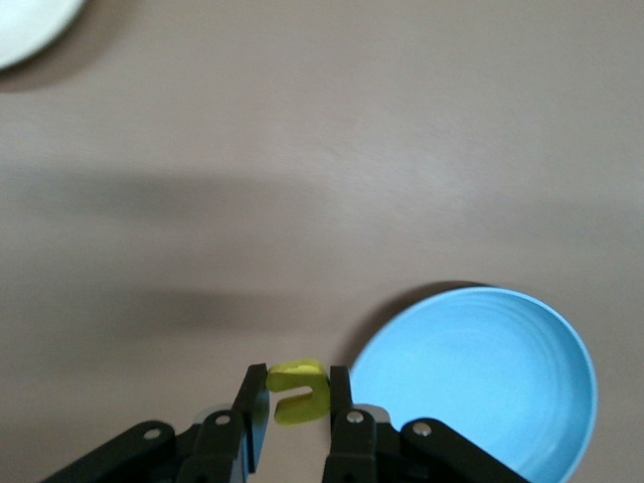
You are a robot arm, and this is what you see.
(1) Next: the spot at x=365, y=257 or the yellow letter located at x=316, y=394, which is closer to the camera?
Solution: yellow letter located at x=316, y=394
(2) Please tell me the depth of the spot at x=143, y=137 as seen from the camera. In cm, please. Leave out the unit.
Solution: 25.9
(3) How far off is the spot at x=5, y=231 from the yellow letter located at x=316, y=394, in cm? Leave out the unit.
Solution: 24.5
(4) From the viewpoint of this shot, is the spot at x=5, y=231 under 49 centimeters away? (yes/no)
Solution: Yes
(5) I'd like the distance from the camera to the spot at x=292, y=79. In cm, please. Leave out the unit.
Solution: 26.4
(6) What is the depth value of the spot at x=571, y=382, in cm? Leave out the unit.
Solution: 30.0
